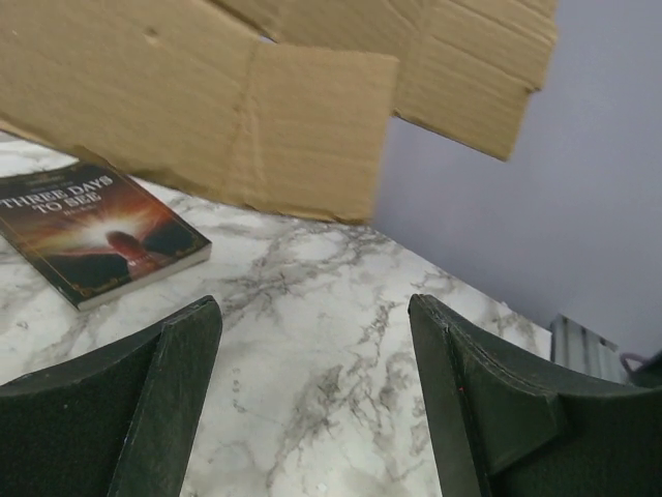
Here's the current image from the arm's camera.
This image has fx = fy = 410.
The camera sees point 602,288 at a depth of 572 millimeters.
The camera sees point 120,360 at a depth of 85 millimeters.
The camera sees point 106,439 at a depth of 74 millimeters.
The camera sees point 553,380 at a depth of 71 millimeters.
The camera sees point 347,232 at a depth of 616 millimeters.
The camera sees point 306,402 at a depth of 343 millimeters.
